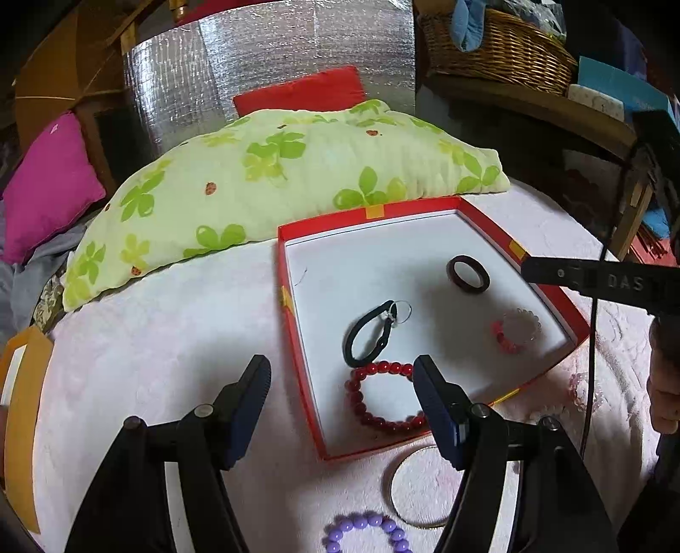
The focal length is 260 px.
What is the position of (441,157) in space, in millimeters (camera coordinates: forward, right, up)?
(366, 167, 222)

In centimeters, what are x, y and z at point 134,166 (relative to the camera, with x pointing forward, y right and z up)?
(65.5, -75.9, 46.6)

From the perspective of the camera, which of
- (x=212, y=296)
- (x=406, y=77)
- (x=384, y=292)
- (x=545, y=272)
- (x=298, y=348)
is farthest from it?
(x=406, y=77)

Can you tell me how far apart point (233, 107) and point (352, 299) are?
0.829 metres

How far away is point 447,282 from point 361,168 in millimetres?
208

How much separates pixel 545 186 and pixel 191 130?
122.1cm

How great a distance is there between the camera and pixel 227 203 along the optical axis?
0.317m

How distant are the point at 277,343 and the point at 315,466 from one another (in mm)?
115

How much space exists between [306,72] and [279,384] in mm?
909

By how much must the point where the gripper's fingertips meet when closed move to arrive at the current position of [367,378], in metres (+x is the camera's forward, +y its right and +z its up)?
(0.059, 0.021, -0.031)

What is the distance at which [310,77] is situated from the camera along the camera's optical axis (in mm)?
624

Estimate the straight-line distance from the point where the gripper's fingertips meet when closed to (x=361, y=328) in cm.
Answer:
9.6

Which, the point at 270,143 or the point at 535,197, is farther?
the point at 535,197

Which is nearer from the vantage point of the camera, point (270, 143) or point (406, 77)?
point (270, 143)

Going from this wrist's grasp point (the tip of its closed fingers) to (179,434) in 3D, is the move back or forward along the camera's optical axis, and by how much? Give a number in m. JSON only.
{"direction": "back", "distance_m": 0.070}

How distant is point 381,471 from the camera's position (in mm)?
144

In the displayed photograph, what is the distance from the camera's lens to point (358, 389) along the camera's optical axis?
181 millimetres

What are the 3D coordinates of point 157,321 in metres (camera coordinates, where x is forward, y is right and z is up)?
(0.259, -0.221, -0.036)

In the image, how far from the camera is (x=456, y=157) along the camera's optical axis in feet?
1.218

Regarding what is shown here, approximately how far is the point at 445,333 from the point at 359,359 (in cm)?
7.9

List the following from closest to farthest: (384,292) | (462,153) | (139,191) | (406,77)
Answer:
(384,292) → (139,191) → (462,153) → (406,77)

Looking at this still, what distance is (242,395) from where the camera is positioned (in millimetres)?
84

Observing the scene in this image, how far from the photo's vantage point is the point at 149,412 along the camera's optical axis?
178 millimetres

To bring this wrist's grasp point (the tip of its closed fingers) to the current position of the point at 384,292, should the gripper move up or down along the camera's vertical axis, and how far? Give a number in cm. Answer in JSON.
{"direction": "up", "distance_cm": 3.5}

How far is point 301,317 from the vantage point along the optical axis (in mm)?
240

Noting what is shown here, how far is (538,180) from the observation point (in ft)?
2.088

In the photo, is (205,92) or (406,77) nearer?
(205,92)
